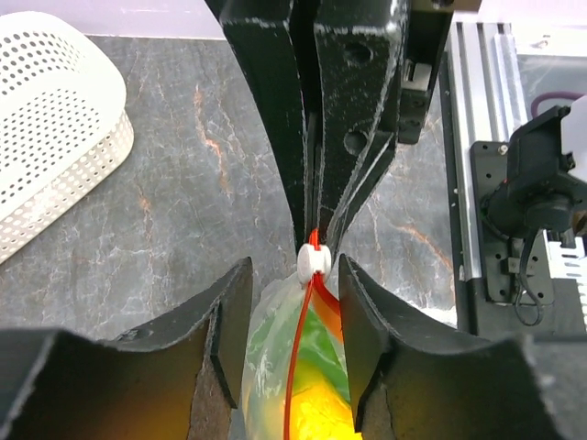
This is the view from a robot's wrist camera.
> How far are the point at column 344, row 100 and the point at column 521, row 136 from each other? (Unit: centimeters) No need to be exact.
My estimate is 28 centimeters.
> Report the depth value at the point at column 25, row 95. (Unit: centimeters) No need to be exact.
The depth is 49 centimeters.
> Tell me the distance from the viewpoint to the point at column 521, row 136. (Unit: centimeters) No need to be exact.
32 centimeters, roughly.
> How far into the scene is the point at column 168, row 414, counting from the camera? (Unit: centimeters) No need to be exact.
About 6 centimeters from the camera.
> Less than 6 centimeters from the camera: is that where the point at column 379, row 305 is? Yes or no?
No
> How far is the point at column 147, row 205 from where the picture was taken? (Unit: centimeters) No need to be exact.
About 44 centimeters.
